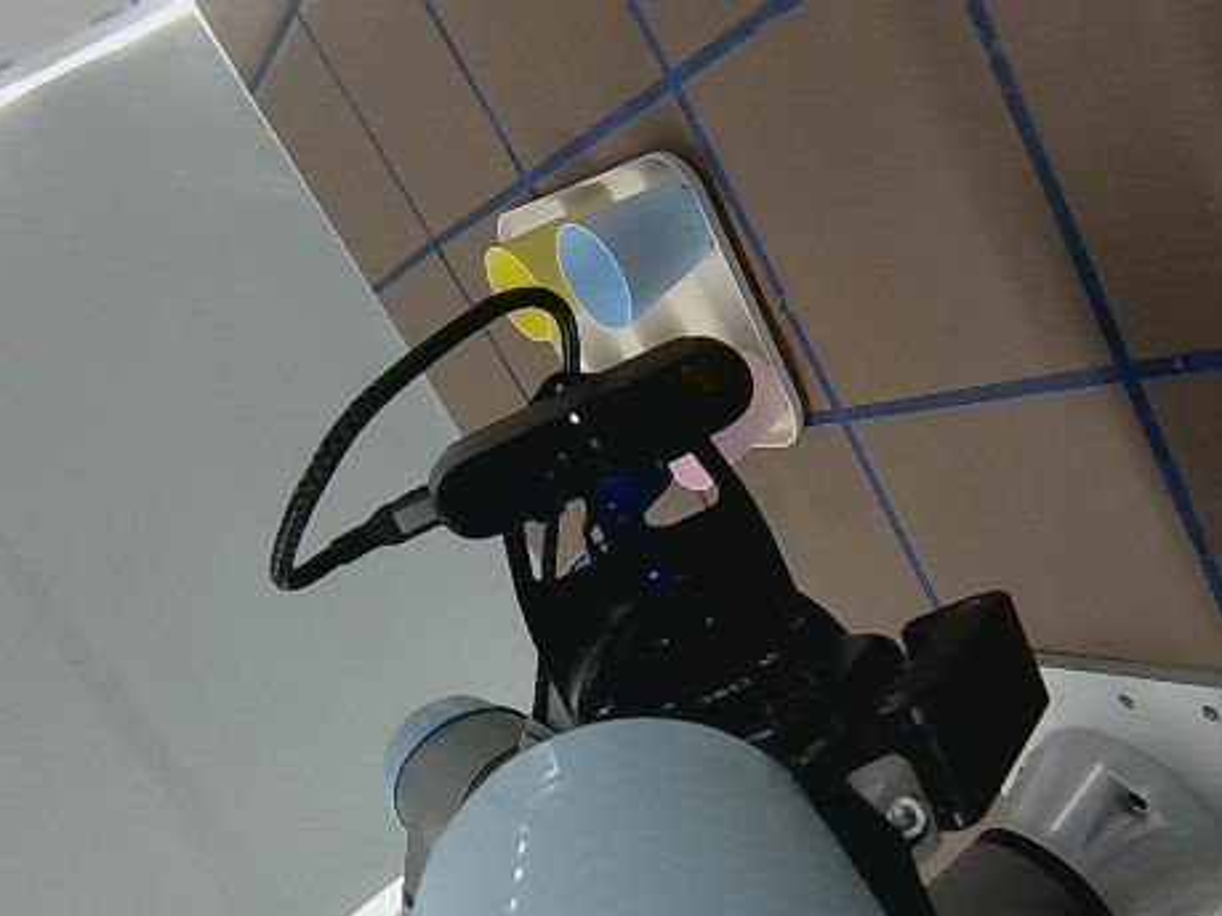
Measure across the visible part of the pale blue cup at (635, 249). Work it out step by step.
Actual size ≈ 6.6 cm
Edge pixels: (612, 203), (659, 296)
Apparent size = √((659 − 612)² + (296 − 203)²) = 104 px
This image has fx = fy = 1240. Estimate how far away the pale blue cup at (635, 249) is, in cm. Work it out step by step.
Distance from the camera = focal length × actual size / apparent size = 1240 × 6.6 / 104 = 78.7 cm
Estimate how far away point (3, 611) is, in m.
1.893
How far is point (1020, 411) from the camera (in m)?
0.702
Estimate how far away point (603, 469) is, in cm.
31.6
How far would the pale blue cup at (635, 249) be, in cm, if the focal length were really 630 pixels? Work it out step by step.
Distance from the camera = focal length × actual size / apparent size = 630 × 6.6 / 104 = 40.0 cm
